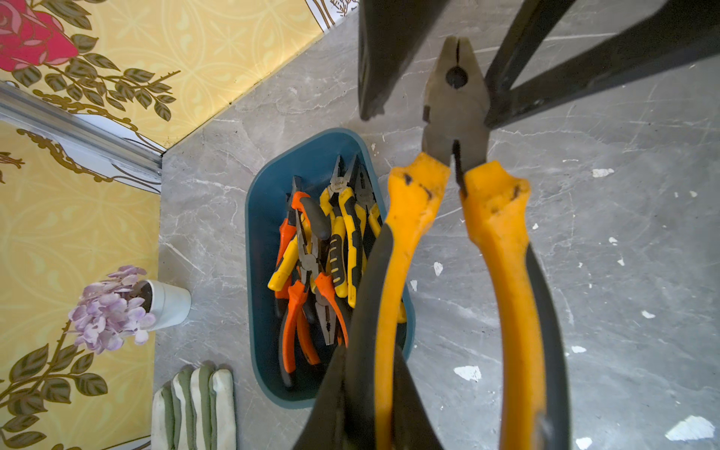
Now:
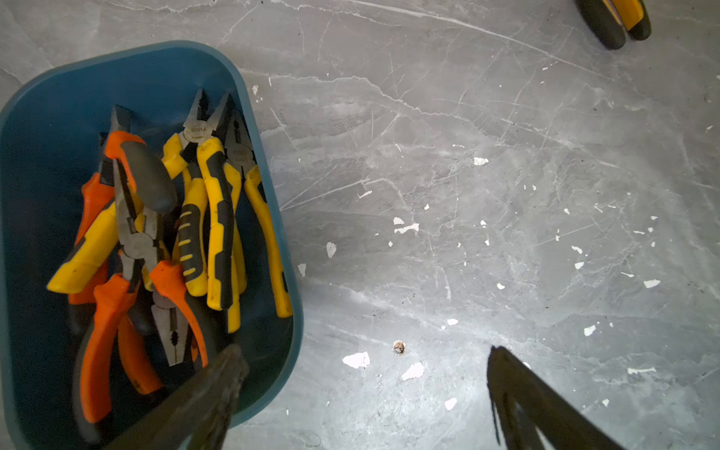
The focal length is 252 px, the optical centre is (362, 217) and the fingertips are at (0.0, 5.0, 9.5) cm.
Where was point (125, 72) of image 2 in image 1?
[300, 155]
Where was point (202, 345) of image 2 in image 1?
[345, 332]
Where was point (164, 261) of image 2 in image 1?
[322, 272]
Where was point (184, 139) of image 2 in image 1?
[330, 191]
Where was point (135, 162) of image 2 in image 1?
[309, 209]
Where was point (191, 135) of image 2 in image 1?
[334, 188]
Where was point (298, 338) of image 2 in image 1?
[410, 340]
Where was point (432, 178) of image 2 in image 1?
[540, 197]
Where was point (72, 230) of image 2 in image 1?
[274, 254]
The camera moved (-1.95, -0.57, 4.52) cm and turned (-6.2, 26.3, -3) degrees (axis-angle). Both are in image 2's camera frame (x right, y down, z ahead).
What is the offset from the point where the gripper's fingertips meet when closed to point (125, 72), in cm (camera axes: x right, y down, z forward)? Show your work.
Match in image 1: (300, 155)
Lens distortion: small
With the camera's turn undone = (300, 155) rotated by (6.2, -26.3, 3) degrees = (149, 95)
Disparity in x = 149 - 125 = 24 px
Pixels from centre = 149 - 362 = -213 px
Depth = (focal length * move right - pixels from centre * move ahead) / disparity = (252 * (-1.95) - (-213) * 4.52) / 24 = (-491.4 - (-962.76)) / 24 = 471.36 / 24 = 19.6 cm
Right of the camera ≈ -18.5 cm
Down from the camera ≈ -10.6 cm
From the fingertips = (right, down, depth) - fingertips = (-18.5, -10.6, 19.6) - (0.0, 5.0, 9.5) = (-18.5, -15.6, 10.1) cm
Would the fingertips close on that exact spot? no
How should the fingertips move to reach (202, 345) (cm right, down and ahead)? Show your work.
Match in image 1: (345, 332)
Lens distortion: small
With the camera's turn undone = (345, 332) rotated by (6.2, -26.3, 3) degrees = (213, 311)
Disparity in y = 311 - 345 = -34 px
Pixels from centre = 311 - 217 = 94 px
Depth = (focal length * move down - pixels from centre * move ahead) / disparity = (252 * (-0.57) - 94 * 4.52) / (-34) = (-143.64 - 424.88) / (-34) = -568.52 / (-34) = 16.7 cm
Right of the camera ≈ -10.6 cm
Down from the camera ≈ 7.9 cm
From the fingertips = (right, down, depth) - fingertips = (-10.6, 7.9, 16.7) - (0.0, 5.0, 9.5) = (-10.6, 2.9, 7.2) cm
Would the fingertips close on that exact spot? no
